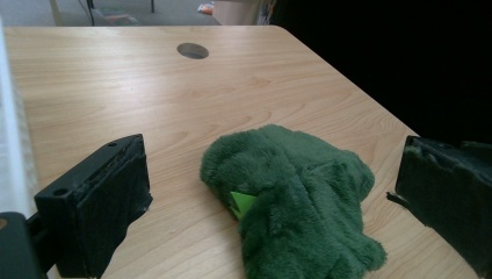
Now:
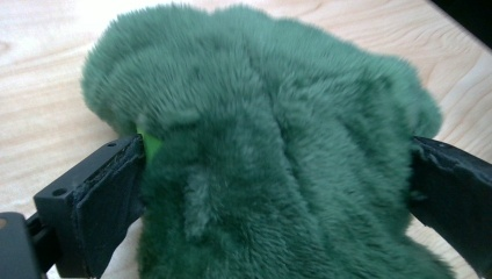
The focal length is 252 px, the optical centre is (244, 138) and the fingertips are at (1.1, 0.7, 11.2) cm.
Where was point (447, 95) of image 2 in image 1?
[386, 160]
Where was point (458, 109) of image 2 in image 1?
[393, 168]
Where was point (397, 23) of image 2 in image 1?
[352, 114]
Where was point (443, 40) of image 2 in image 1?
[381, 123]
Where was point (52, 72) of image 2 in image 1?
[165, 160]
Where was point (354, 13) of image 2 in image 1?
[325, 109]
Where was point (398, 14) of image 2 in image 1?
[352, 107]
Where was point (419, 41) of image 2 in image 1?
[366, 125]
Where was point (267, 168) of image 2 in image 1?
[303, 203]
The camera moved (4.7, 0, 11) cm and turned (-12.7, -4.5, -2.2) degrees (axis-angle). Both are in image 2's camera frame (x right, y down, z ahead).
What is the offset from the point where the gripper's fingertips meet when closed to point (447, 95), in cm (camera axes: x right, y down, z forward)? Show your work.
Match in image 1: (386, 160)
Lens distortion: small
Without the rotation = (386, 160) rotated by (12.7, 4.5, 2.2) degrees = (414, 110)
Disparity in x = 414 - 447 = -33 px
Pixels from centre = 414 - 244 = 170 px
Depth = (focal length * move right - pixels from centre * move ahead) / disparity = (252 * 4.7 - 170 * 11) / (-33) = (1184.4 - 1870) / (-33) = -685.6 / (-33) = 20.8 cm
Right of the camera: about 16.9 cm
Down from the camera: about -3.6 cm
Offset = (right, down, depth) - fingertips = (16.9, -3.6, 20.8) - (1.1, 0.7, 11.2) = (15.8, -4.3, 9.6) cm
Is that point where the fingertips would close? no
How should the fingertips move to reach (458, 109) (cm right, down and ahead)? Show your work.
Match in image 1: (393, 168)
Lens distortion: small
Without the rotation = (393, 168) rotated by (12.7, 4.5, 2.2) degrees = (420, 118)
Disparity in x = 420 - 458 = -38 px
Pixels from centre = 420 - 244 = 176 px
Depth = (focal length * move right - pixels from centre * move ahead) / disparity = (252 * 4.7 - 176 * 11) / (-38) = (1184.4 - 1936) / (-38) = -751.6 / (-38) = 19.8 cm
Right of the camera: about 17.0 cm
Down from the camera: about -2.3 cm
Offset = (right, down, depth) - fingertips = (17.0, -2.3, 19.8) - (1.1, 0.7, 11.2) = (15.9, -3.0, 8.6) cm
Is that point where the fingertips would close? no
